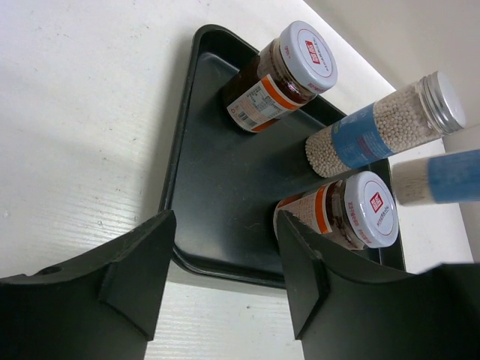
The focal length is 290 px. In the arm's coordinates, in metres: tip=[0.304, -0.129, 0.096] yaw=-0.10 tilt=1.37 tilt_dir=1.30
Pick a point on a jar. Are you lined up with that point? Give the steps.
Jar: pixel (294, 69)
Going straight down, the gripper lands at: (155, 245)
Error right in the image ~ 0.057 m
Error up in the image ~ 0.127 m
Image right, in the arm's axes = (cos(yaw), sin(yaw)) = (cos(-0.10), sin(-0.10)) = (0.995, -0.100)
Image up, in the arm's axes = (-sin(yaw), cos(yaw)) = (0.100, 0.995)
Move = error right * image right + error up * image up = 0.057 * (0.995, -0.100) + 0.127 * (0.100, 0.995) = (0.069, 0.121) m
New position = tip + move = (0.304, -0.129) + (0.069, 0.121) = (0.373, -0.008) m
Distance to move = sqrt(0.069**2 + 0.121**2) = 0.139 m
Lined up (within 0.02 m)? 0.139 >= 0.02, so no
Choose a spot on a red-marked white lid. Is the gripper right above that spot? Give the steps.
Red-marked white lid: pixel (307, 56)
Going straight down, the gripper lands at: (155, 245)
Error right in the image ~ 0.064 m
Error up in the image ~ 0.139 m
Image right, in the arm's axes = (cos(yaw), sin(yaw)) = (cos(-0.10), sin(-0.10)) = (0.995, -0.100)
Image up, in the arm's axes = (-sin(yaw), cos(yaw)) = (0.100, 0.995)
Move = error right * image right + error up * image up = 0.064 * (0.995, -0.100) + 0.139 * (0.100, 0.995) = (0.078, 0.132) m
New position = tip + move = (0.304, -0.129) + (0.078, 0.132) = (0.382, 0.003) m
Distance to move = sqrt(0.078**2 + 0.132**2) = 0.153 m
Lined up (within 0.02 m)? 0.153 >= 0.02, so no
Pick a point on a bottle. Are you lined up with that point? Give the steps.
Bottle: pixel (444, 179)
Going straight down, the gripper lands at: (155, 245)
Error right in the image ~ 0.281 m
Error up in the image ~ 0.091 m
Image right, in the arm's axes = (cos(yaw), sin(yaw)) = (cos(-0.10), sin(-0.10)) = (0.995, -0.100)
Image up, in the arm's axes = (-sin(yaw), cos(yaw)) = (0.100, 0.995)
Move = error right * image right + error up * image up = 0.281 * (0.995, -0.100) + 0.091 * (0.100, 0.995) = (0.289, 0.062) m
New position = tip + move = (0.304, -0.129) + (0.289, 0.062) = (0.593, -0.067) m
Distance to move = sqrt(0.289**2 + 0.062**2) = 0.296 m
Lined up (within 0.02 m)? 0.296 >= 0.02, so no
